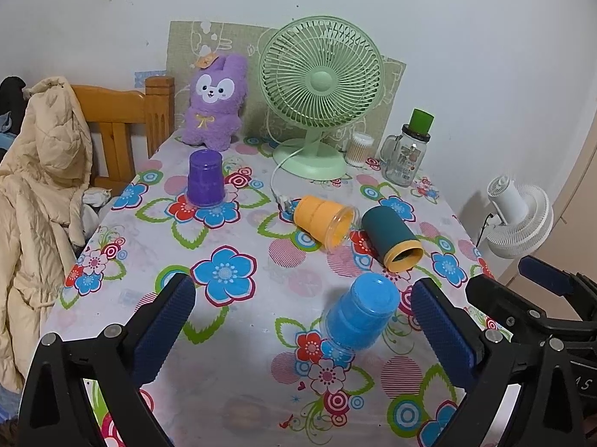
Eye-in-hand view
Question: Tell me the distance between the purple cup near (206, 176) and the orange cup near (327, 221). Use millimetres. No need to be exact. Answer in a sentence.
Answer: From the purple cup near (206, 176) to the orange cup near (327, 221) it is 195mm.

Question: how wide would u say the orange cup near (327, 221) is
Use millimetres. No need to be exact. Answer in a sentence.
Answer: To grasp the orange cup near (327, 221), the gripper must open about 61mm.

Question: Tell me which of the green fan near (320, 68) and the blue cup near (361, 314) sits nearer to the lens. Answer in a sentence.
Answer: Comparing the green fan near (320, 68) with the blue cup near (361, 314), the nearer to the camera is the blue cup.

